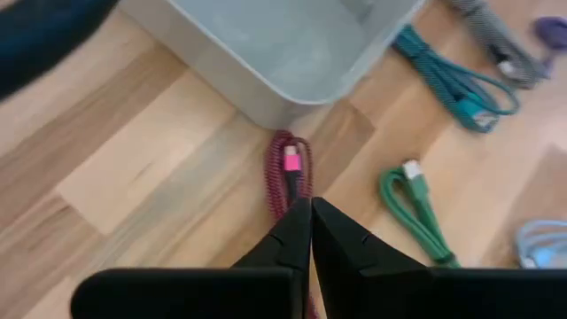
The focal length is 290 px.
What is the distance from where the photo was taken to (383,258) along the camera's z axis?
62 millimetres

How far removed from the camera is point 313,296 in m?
0.195

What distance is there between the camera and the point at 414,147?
229mm

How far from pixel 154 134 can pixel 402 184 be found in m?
0.182

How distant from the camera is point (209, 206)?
19.0 centimetres

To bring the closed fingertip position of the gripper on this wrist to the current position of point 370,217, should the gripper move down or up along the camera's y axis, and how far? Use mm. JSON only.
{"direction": "down", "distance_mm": 22}

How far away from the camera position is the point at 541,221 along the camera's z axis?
0.242m

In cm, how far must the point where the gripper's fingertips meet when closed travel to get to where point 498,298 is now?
7.6

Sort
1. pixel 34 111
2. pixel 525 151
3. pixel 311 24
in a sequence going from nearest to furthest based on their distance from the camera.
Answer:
1. pixel 34 111
2. pixel 311 24
3. pixel 525 151

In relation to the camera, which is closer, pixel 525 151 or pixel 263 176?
pixel 263 176

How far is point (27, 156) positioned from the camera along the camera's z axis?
0.172 meters

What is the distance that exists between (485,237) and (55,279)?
0.303 metres

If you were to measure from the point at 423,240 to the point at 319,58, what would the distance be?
0.518 feet

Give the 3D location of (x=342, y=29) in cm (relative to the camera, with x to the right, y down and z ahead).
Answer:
(4.6, -10.7, 22.9)

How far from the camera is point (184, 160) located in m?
0.191

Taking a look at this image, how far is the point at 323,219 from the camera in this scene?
85 millimetres

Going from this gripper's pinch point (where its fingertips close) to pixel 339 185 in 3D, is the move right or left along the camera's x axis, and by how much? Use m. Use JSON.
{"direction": "right", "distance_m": 0.030}

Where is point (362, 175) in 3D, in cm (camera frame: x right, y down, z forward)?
(5.8, 0.9, 21.6)

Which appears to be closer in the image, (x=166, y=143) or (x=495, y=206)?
(x=166, y=143)

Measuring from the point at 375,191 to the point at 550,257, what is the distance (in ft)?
0.543

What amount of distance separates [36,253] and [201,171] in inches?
4.10

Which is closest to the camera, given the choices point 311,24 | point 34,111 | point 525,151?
point 34,111

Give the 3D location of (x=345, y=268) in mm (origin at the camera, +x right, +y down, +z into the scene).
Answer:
(14, 24, 65)

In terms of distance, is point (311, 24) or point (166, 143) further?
point (311, 24)

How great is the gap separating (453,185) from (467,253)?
5.4 cm

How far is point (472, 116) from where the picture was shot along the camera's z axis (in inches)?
9.21

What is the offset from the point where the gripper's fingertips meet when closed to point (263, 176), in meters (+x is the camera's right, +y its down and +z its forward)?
(-0.025, -0.009, 0.091)
